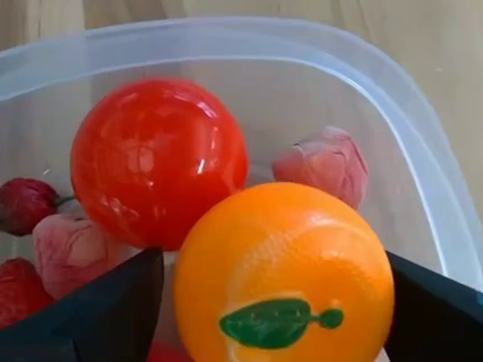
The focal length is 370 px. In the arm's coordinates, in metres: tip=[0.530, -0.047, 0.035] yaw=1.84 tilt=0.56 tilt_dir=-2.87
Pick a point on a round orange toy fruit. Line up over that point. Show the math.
Round orange toy fruit: pixel (285, 293)
Going straight down, the gripper lands at: (266, 262)
Offset right in the picture ≈ 0.000 m
Offset up in the picture ≈ -0.007 m
Picture right, in the arm's axes = (cos(yaw), sin(yaw)) = (cos(1.84), sin(1.84)) = (-0.266, 0.964)
Picture up, in the arm's axes = (-sin(yaw), cos(yaw)) = (-0.964, -0.266)
Move = offset right × picture right + offset up × picture up = 0.000 × (-0.266, 0.964) + (-0.007) × (-0.964, -0.266) = (0.007, 0.002) m
New position = tip + move = (0.530, -0.047) + (0.007, 0.002) = (0.537, -0.045) m
Distance to move = √(0.007² + 0.002²) = 0.007 m
Lined up before moving (within 0.02 m)? 0.007 < 0.02, so yes
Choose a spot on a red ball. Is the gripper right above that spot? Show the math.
Red ball: pixel (160, 148)
Going straight down, the gripper lands at: (266, 262)
Offset right in the picture ≈ -0.029 m
Offset up in the picture ≈ 0.028 m
Picture right, in the arm's axes = (cos(yaw), sin(yaw)) = (cos(1.84), sin(1.84)) = (-0.266, 0.964)
Picture up, in the arm's axes = (-sin(yaw), cos(yaw)) = (-0.964, -0.266)
Move = offset right × picture right + offset up × picture up = -0.029 × (-0.266, 0.964) + 0.028 × (-0.964, -0.266) = (-0.019, -0.035) m
New position = tip + move = (0.530, -0.047) + (-0.019, -0.035) = (0.511, -0.082) m
Distance to move = √((-0.019)² + (-0.035)²) = 0.040 m
Lined up (within 0.02 m)? 0.040 ≥ 0.02, so no
